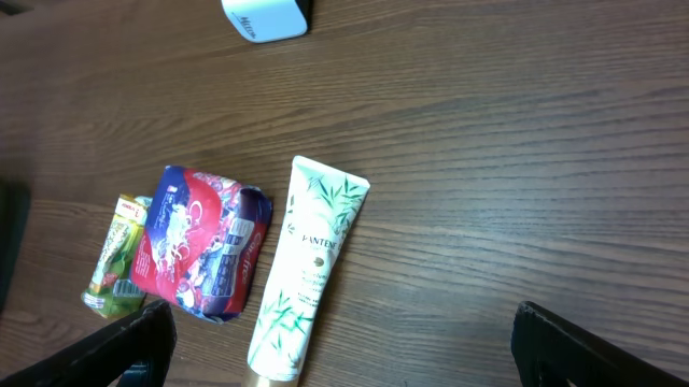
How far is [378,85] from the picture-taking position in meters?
0.356

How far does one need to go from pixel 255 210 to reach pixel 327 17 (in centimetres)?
23.6

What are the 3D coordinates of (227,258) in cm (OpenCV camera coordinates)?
(-10.4, 6.1, 31.8)

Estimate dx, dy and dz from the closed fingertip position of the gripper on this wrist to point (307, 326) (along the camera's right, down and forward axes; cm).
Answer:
(-2.7, 7.5, 18.9)

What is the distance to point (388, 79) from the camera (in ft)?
1.157

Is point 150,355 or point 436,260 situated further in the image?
point 436,260

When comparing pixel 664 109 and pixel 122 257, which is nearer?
pixel 664 109

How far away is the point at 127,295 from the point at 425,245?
0.334 m

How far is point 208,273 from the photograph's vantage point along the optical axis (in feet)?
1.025

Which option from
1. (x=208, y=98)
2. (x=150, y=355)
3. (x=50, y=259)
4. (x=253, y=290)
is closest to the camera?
(x=150, y=355)

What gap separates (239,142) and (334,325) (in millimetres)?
231

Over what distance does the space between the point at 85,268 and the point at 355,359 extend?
394 millimetres

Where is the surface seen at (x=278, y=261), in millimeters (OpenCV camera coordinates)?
(-52, 58, 291)

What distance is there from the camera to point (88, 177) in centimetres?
50.4

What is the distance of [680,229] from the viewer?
240 millimetres

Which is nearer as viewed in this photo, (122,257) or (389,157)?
(389,157)

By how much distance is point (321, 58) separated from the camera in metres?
0.390

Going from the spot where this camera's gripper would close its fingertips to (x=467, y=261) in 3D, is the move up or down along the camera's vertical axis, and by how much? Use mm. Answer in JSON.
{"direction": "down", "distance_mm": 23}

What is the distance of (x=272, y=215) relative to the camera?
370 mm

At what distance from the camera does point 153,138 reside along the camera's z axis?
0.470 m

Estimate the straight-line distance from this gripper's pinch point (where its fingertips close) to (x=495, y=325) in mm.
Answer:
224

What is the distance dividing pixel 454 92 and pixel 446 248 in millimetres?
144

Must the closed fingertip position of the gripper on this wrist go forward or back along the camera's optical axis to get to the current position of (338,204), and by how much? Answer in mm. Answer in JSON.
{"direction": "forward", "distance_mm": 212}

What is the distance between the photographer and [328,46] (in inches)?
15.35

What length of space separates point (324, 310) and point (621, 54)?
33.1cm

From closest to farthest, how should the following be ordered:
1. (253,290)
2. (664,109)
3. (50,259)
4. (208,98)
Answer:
(664,109), (253,290), (208,98), (50,259)

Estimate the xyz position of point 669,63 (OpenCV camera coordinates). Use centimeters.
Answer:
(25.0, -9.8, 26.4)
